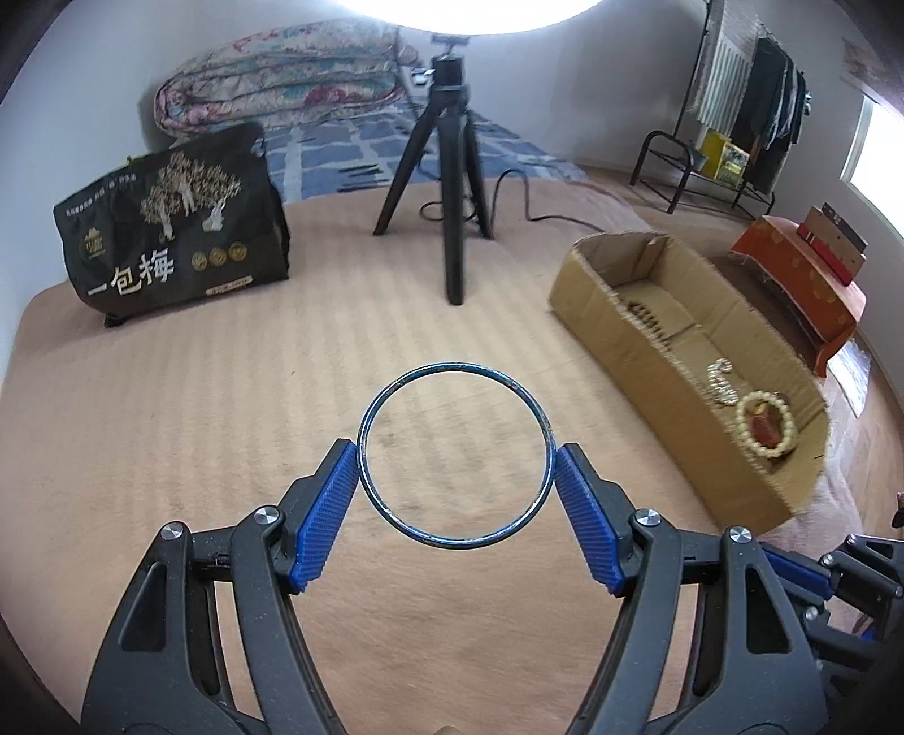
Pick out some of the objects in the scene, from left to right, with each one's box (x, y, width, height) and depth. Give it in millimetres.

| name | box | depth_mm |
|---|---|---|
| black tripod | [374, 40, 118, 265] | 219 |
| cardboard box | [550, 233, 278, 301] | 295 |

